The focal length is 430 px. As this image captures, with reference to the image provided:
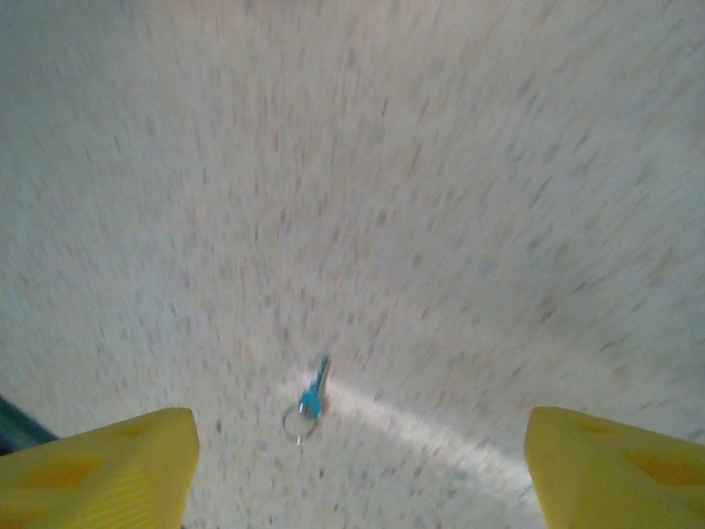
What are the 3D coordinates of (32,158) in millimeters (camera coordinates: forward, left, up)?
(293, 221, 76)

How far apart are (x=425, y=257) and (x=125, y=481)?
0.446 ft

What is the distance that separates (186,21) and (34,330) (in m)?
0.22

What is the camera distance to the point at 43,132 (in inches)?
11.35

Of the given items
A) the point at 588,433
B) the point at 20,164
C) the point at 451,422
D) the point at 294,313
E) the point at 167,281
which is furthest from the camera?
the point at 20,164

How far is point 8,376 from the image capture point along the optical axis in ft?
0.99

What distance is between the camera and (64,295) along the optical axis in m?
0.28

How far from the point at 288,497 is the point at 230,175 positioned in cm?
16.2

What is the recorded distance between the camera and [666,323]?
0.478 feet

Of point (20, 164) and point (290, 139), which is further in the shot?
point (20, 164)

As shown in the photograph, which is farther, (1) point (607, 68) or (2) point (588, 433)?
(1) point (607, 68)

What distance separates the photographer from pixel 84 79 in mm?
272

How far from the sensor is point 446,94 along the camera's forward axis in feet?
0.58

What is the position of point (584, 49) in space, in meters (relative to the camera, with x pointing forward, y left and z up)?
(0.156, -0.084, 0.080)

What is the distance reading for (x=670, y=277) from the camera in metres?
0.14

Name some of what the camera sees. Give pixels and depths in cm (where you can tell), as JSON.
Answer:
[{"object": "small ring", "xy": [295, 422]}, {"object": "key", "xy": [316, 388], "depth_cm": 20.0}]

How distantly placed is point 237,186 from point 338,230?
0.206 feet

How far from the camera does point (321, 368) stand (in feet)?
0.65
